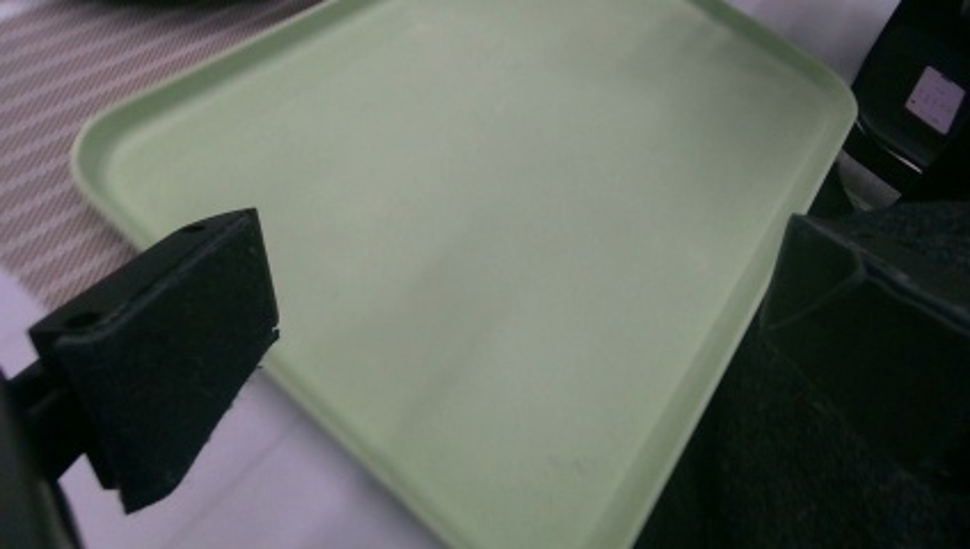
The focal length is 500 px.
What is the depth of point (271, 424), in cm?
17.6
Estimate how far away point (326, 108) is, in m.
0.244
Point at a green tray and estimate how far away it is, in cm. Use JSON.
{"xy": [522, 168], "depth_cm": 25.2}
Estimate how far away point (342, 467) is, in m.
0.174
